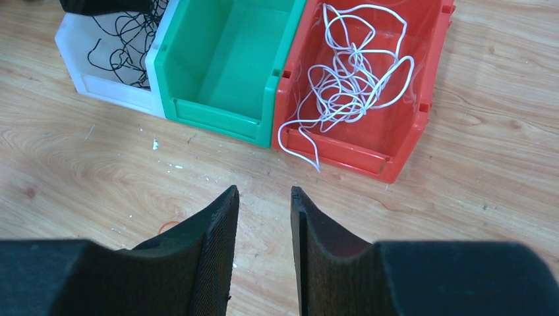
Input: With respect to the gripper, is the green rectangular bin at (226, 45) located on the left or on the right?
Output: left
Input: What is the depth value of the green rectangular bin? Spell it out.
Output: thirteen inches
